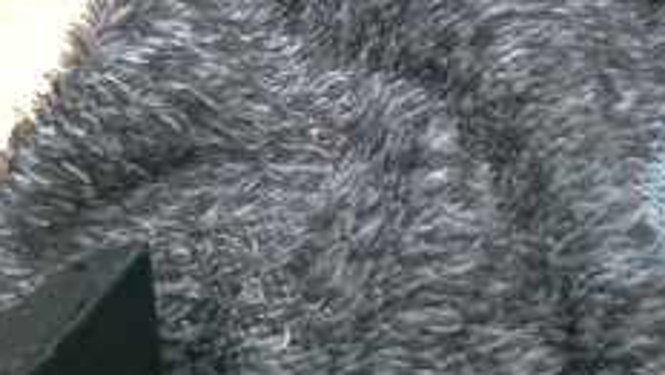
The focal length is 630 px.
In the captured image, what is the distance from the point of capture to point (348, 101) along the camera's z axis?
12.8cm

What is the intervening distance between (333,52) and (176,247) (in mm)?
59

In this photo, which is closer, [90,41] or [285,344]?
[285,344]

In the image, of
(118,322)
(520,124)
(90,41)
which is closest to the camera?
(118,322)

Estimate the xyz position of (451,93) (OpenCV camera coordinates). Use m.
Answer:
(0.023, -0.018, 0.121)

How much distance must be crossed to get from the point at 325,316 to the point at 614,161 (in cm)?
5.3

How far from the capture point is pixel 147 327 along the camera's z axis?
86 mm

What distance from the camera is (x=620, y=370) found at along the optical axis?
3.27 inches

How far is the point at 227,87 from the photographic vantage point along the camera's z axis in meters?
0.127

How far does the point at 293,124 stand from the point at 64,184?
0.142 feet

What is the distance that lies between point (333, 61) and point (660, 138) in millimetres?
68

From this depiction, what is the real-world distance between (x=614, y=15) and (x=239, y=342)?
0.355ft

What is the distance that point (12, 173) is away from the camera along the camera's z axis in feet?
0.349

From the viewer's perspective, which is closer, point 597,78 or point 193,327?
point 193,327

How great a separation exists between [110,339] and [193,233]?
3.2 centimetres

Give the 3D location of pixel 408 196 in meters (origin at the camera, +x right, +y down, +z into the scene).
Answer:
(0.013, 0.002, 0.105)

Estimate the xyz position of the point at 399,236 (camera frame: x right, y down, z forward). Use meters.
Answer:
(0.011, 0.008, 0.100)

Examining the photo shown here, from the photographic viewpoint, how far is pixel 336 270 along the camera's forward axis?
9.9 cm

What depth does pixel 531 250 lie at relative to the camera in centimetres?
9.7

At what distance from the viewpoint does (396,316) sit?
9.3 centimetres

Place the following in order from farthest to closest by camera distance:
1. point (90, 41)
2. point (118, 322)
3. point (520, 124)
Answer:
point (90, 41) > point (520, 124) > point (118, 322)

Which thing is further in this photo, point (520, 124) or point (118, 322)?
point (520, 124)

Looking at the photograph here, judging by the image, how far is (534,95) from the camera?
10.7 cm
